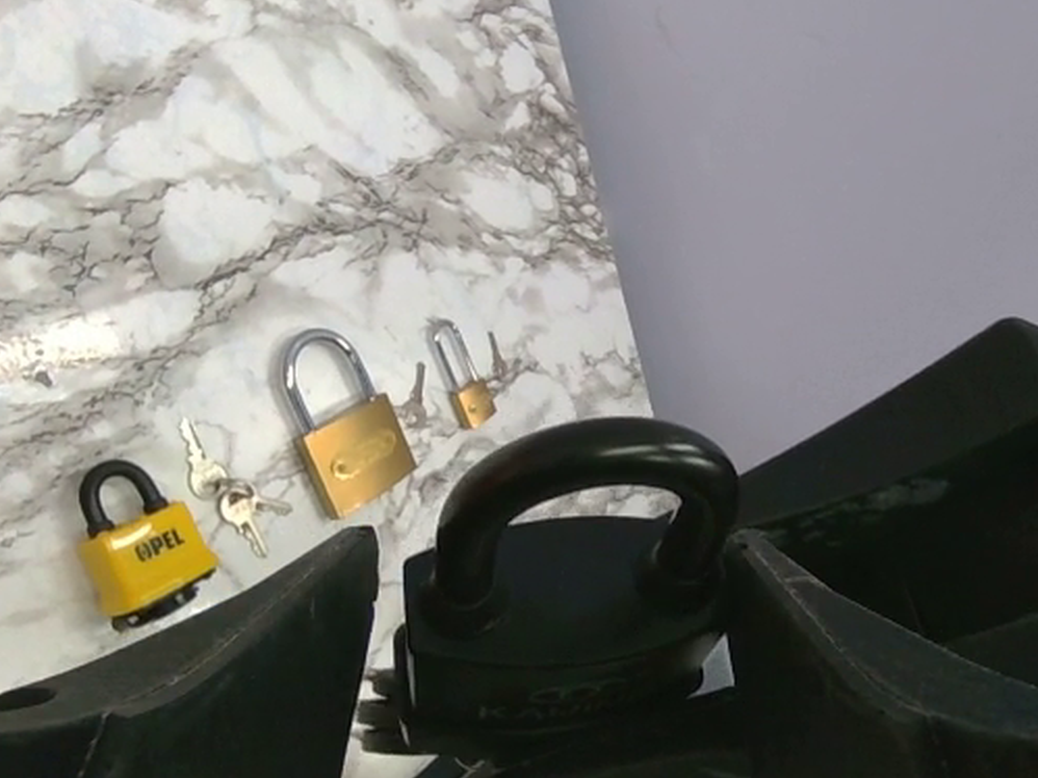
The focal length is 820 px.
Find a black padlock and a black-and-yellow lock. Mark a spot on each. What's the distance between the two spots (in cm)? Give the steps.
Black padlock: at (546, 629), depth ≈ 12.5 cm
Black-and-yellow lock: at (148, 562), depth ≈ 34.4 cm
Gap across the image ≈ 18.0 cm
Depth gap = 34.4 − 12.5 = 21.9 cm
Distance = √(gap across the image² + depth gap²) = √(18.0² + 21.9²) = 28.3 cm
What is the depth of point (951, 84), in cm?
59.8
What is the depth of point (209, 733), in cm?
8.3
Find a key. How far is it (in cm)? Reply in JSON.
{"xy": [209, 473], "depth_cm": 40.1}
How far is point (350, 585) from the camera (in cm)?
13.2
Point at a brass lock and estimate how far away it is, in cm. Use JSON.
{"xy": [356, 454], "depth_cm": 46.0}
